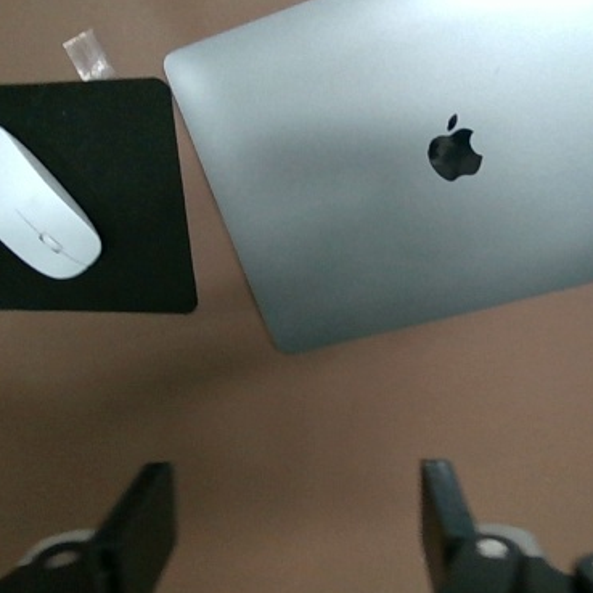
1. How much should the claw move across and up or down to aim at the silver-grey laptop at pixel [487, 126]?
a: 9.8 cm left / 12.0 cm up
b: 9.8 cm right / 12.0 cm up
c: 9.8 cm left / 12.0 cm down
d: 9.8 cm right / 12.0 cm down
b
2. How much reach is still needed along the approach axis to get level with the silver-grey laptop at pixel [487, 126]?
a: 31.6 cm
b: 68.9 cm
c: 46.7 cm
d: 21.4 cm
d
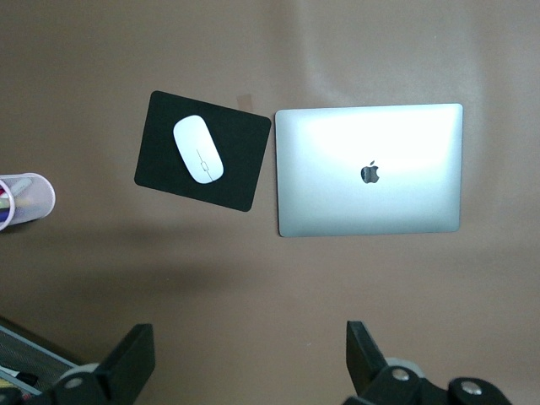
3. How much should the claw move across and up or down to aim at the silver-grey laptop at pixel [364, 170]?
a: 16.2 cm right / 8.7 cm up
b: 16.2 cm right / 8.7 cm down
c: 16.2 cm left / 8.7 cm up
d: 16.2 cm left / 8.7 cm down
a
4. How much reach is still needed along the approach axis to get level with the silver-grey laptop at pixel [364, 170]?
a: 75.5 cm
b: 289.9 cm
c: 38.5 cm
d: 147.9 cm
c
